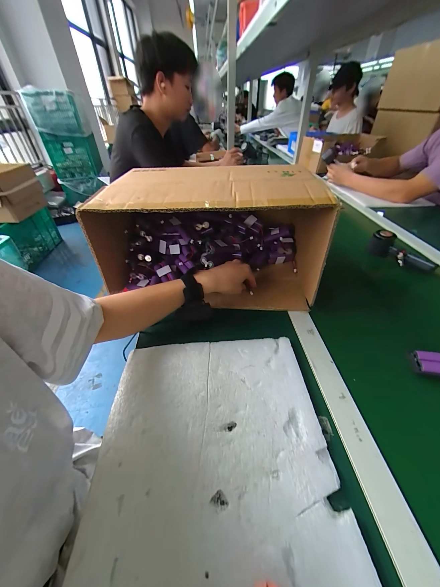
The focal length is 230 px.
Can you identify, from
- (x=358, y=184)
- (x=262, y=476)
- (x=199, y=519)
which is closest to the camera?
(x=199, y=519)

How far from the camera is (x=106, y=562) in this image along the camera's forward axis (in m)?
0.213

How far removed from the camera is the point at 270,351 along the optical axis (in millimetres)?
384

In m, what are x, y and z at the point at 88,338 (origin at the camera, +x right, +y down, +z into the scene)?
(-0.185, 0.063, 0.321)

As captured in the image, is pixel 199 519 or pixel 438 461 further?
pixel 438 461

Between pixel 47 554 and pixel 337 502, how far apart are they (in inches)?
11.55

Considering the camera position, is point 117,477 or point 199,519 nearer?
point 199,519

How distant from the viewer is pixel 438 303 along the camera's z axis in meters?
0.501

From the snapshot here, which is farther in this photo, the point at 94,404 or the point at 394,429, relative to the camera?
the point at 94,404

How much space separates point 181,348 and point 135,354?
82 millimetres

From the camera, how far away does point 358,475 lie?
267 mm

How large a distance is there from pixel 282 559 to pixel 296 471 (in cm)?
7.3

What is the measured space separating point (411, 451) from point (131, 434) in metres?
0.369

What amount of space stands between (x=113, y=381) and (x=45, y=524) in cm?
102.3

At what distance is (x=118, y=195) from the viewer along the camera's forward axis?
0.399 m

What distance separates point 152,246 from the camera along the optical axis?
56.7 centimetres

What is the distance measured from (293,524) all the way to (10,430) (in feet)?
0.941

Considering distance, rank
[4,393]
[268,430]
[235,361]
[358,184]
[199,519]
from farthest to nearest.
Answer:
1. [358,184]
2. [235,361]
3. [268,430]
4. [199,519]
5. [4,393]

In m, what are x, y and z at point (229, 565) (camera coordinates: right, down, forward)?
(0.009, 0.253, 0.212)

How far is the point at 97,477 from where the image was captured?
263mm

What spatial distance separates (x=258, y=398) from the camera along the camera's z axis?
0.328 meters

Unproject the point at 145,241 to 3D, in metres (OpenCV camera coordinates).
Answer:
(-0.183, -0.129, 0.563)

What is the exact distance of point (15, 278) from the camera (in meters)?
0.234
